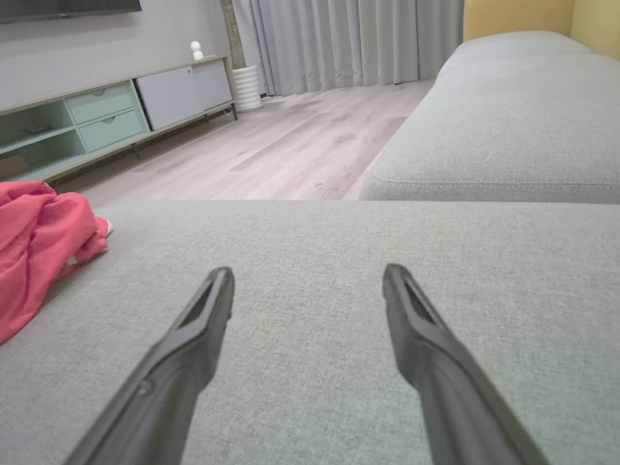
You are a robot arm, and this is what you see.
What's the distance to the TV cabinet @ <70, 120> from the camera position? 74.6 in
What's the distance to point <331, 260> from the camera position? 11.9 in
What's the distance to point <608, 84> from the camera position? 29.6 in
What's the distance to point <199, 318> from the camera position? 3.3 in
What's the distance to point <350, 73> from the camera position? 141.9 in
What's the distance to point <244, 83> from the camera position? 126.6 in
